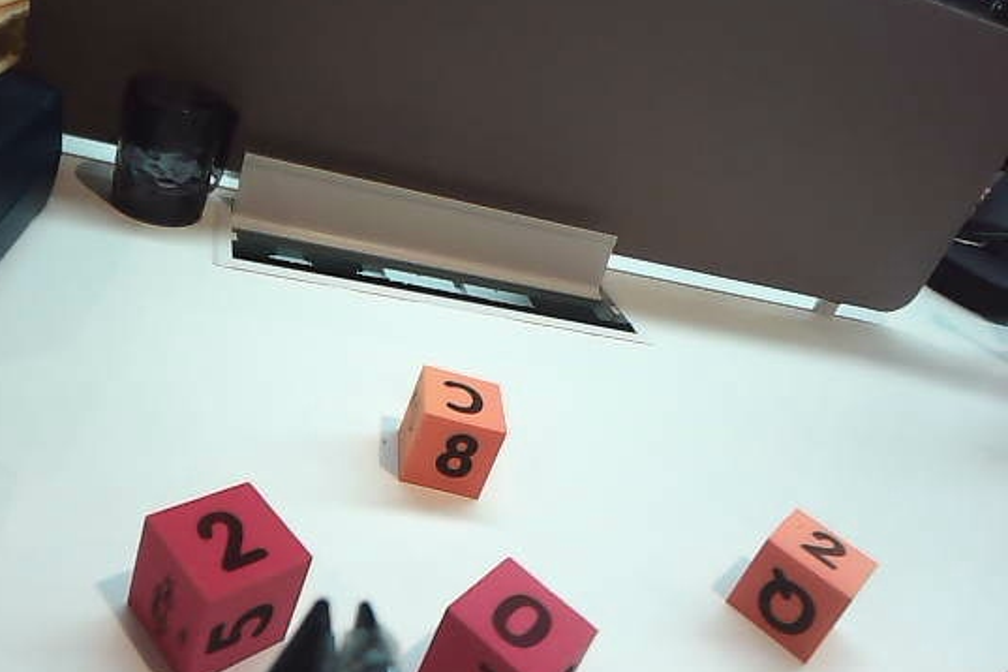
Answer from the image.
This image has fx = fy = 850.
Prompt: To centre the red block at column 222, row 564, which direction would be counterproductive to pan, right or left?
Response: right

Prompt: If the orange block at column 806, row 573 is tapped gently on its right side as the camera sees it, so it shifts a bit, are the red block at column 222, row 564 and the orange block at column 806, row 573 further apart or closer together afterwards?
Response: closer together

